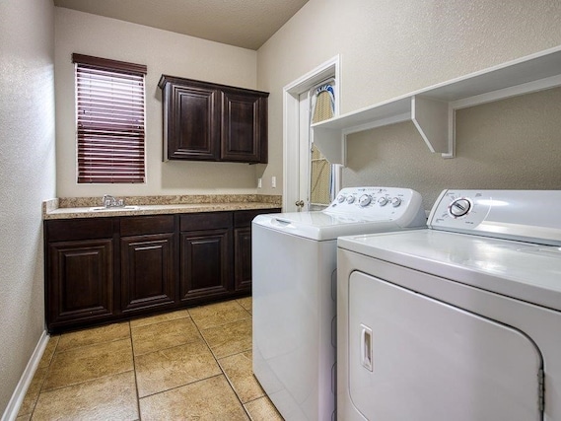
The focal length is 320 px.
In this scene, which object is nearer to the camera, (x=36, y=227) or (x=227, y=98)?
(x=36, y=227)

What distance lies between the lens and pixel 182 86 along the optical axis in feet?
9.62

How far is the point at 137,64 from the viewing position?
3051mm

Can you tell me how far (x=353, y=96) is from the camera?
7.10ft

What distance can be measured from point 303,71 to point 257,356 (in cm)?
228

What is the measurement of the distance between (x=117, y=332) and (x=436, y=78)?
2.64 m

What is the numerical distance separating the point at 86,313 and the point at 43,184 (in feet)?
3.22

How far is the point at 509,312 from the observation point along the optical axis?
619mm

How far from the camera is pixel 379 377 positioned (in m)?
0.95

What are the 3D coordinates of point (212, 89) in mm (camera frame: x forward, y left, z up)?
(3047, 648, 1159)

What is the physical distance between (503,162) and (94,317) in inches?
110

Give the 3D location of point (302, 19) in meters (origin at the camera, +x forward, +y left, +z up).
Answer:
(2.75, -0.19, 1.66)

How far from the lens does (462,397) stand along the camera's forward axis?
0.71 metres

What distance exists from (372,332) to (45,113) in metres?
2.67

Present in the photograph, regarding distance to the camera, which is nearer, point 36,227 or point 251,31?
point 36,227

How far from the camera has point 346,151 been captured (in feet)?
7.27

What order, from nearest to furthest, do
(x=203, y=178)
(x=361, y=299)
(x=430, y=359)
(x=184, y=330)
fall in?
1. (x=430, y=359)
2. (x=361, y=299)
3. (x=184, y=330)
4. (x=203, y=178)

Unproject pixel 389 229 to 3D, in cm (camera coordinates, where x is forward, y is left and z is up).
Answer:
(134, -46, -8)

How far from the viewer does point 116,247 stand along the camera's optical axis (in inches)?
98.1

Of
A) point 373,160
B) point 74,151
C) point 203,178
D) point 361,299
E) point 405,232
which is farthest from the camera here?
point 203,178

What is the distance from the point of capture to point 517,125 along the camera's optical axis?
1271 millimetres

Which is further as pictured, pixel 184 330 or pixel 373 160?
pixel 184 330

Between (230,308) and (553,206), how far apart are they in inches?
94.3
